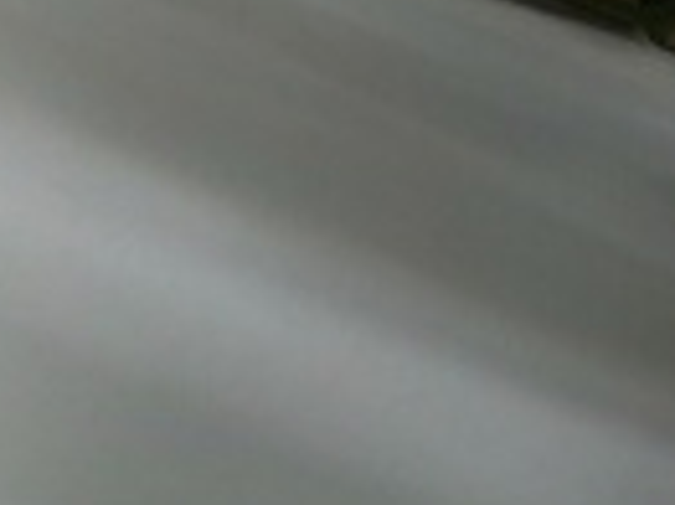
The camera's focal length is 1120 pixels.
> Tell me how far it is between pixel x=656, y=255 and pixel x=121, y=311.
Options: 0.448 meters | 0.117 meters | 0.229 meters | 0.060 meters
0.060 meters
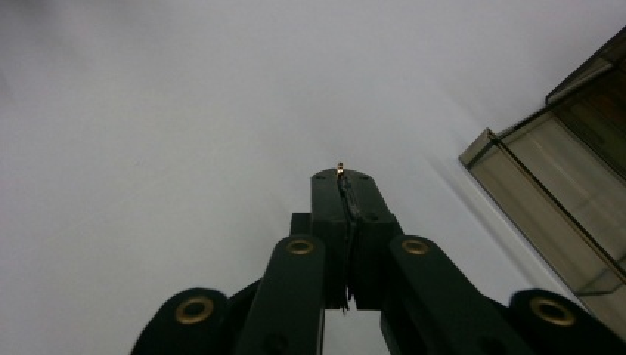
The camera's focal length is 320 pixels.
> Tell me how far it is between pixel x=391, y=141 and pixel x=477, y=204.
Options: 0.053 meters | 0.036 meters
0.053 meters
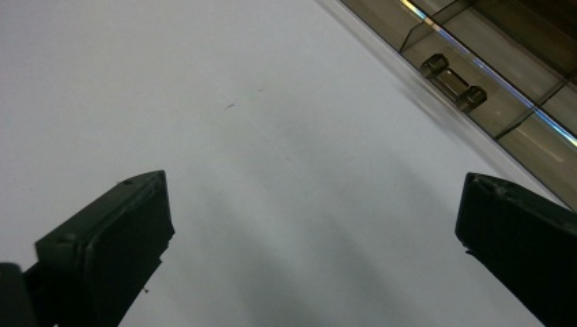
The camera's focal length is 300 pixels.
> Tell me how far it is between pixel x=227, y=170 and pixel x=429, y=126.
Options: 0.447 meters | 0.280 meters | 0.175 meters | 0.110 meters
0.110 meters
